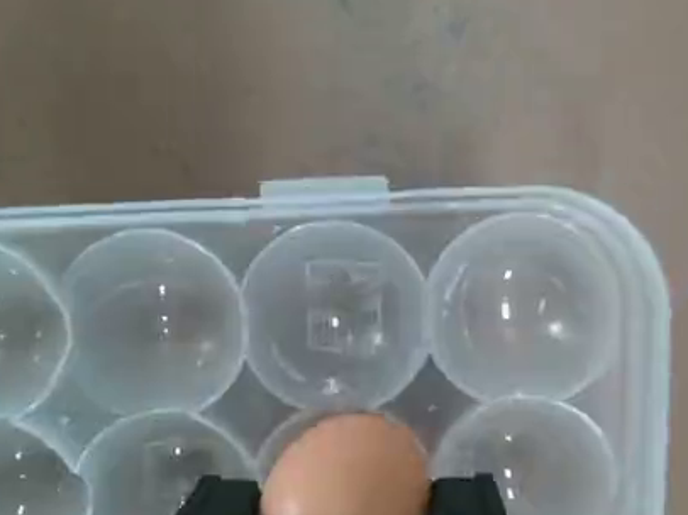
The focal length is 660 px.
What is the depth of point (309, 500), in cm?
12.2
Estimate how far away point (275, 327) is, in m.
0.176
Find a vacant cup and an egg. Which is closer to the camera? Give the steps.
Vacant cup: at (334, 290), depth ≈ 17.6 cm
Egg: at (344, 495), depth ≈ 12.2 cm
Depths: 12.2 < 17.6
Closer to the camera: egg
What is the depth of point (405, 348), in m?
0.175
